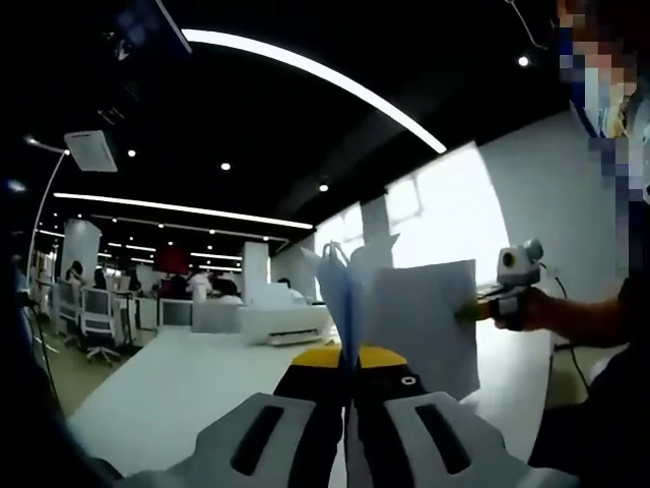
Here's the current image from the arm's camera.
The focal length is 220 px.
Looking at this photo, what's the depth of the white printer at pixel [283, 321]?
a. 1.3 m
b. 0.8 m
b
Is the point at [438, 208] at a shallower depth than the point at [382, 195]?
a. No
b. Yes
b
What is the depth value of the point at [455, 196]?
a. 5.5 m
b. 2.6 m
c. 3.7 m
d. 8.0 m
b
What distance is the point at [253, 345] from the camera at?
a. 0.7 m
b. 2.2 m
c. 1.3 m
a
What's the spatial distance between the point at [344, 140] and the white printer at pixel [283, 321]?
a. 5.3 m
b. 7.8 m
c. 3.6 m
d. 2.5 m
d
